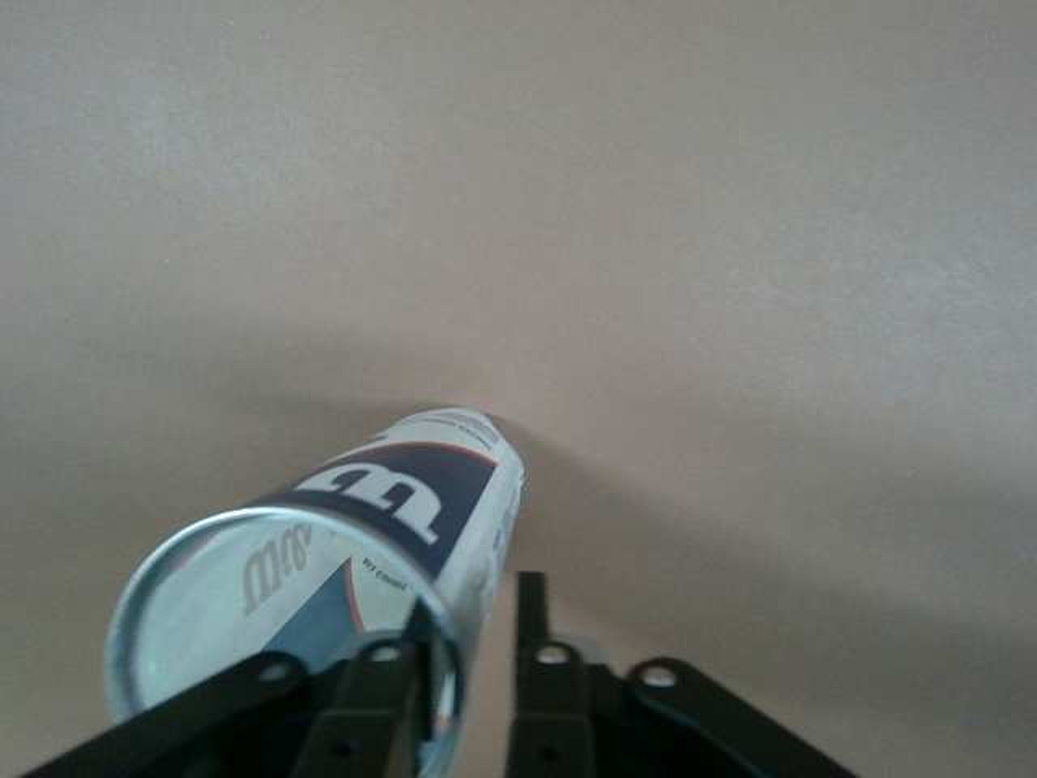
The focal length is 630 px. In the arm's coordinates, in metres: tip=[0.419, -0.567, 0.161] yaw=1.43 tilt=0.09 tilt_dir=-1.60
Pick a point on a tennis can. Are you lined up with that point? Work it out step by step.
Tennis can: pixel (316, 592)
Spot straight below the gripper: (484, 633)
Error right in the image ≈ -0.064 m
Error up in the image ≈ -0.008 m (as if seen from straight overhead; perspective puts the point's pixel above the landing spot)
Image right, in the arm's axes = (cos(yaw), sin(yaw)) = (cos(1.43), sin(1.43)) = (0.140, 0.990)
Image up, in the arm's axes = (-sin(yaw), cos(yaw)) = (-0.990, 0.140)
Move = error right * image right + error up * image up = -0.064 * (0.140, 0.990) + (-0.008) * (-0.990, 0.140) = (-0.001, -0.064) m
New position = tip + move = (0.419, -0.567) + (-0.001, -0.064) = (0.418, -0.631) m
Distance to move = sqrt((-0.001)^2 + (-0.064)^2) = 0.064 m
Lined up (within 0.02 m)? 0.064 >= 0.02, so no
